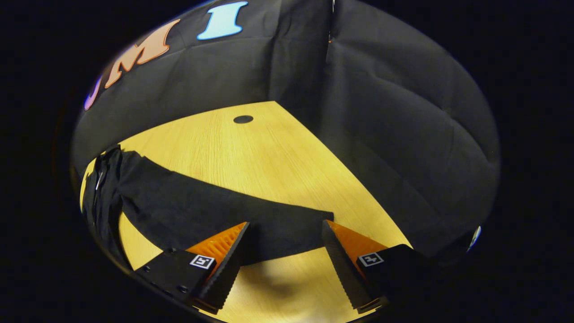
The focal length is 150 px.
Query: Let me check the distance from the wooden tabletop at (269, 152) to point (280, 97). Report lengths in inches. Round it. Use a full sentence.
Result: Point (280, 97) lies at a distance from the wooden tabletop at (269, 152) of about 17 inches.
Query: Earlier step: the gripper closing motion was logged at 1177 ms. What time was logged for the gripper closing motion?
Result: 1177 ms
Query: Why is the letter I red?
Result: The letter I is actually light blue, not red.
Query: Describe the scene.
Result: A fisheye view shows a two-jawed gripper with orange and black fingers over a light wooden table. A piece of dark fabric lies across the table near the gripper. Behind the table is a dark cloth backdrop with large colorful letters at the upper left.
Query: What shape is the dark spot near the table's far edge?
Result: Round or oval
